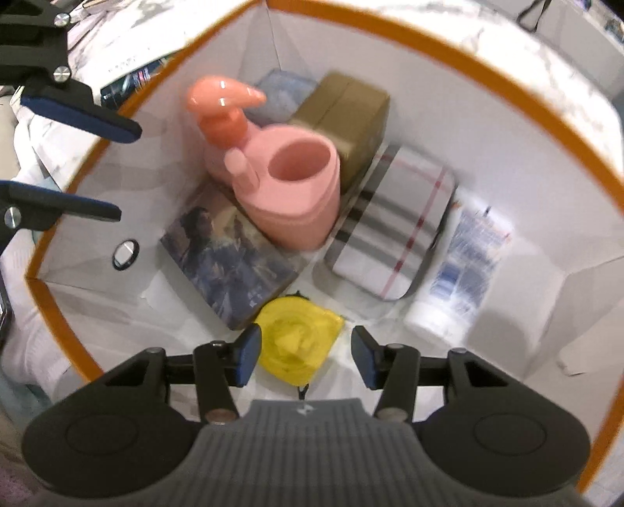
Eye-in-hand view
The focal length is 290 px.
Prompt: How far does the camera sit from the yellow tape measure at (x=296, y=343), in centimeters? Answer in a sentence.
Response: Along the camera's viewing axis, the yellow tape measure at (x=296, y=343) is 17.1 centimeters out.

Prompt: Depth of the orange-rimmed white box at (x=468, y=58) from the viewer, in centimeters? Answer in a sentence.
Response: The estimated depth of the orange-rimmed white box at (x=468, y=58) from the camera is 9.4 centimeters.

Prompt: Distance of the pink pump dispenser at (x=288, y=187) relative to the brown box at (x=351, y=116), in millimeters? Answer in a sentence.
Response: The brown box at (x=351, y=116) and the pink pump dispenser at (x=288, y=187) are 56 millimeters apart.

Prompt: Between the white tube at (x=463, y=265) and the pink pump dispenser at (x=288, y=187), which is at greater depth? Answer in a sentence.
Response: When the white tube at (x=463, y=265) and the pink pump dispenser at (x=288, y=187) are compared by camera distance, the farther is the white tube.

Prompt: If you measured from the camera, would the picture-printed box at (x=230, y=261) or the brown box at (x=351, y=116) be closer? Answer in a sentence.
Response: Between the picture-printed box at (x=230, y=261) and the brown box at (x=351, y=116), the one that comes first in depth is the brown box.

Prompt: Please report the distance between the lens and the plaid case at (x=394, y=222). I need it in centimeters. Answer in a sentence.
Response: The camera is separated from the plaid case at (x=394, y=222) by 17.7 centimeters.

